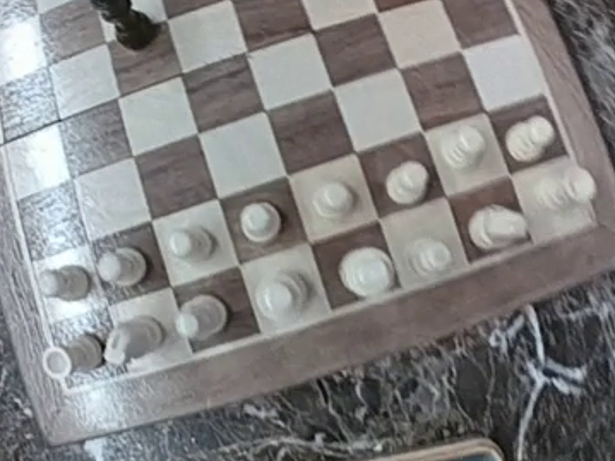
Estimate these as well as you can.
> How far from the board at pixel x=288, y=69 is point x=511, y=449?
Around 20.7 centimeters, point to point.
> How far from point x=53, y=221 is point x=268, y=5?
Around 13.7 centimeters, point to point.
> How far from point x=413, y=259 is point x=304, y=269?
Around 4.6 centimeters, point to point.
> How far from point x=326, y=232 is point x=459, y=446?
Around 11.6 centimeters, point to point.
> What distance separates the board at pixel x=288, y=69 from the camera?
The board at pixel x=288, y=69 sits about 24.9 centimeters away.
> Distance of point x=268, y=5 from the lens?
About 25.1 centimeters from the camera.
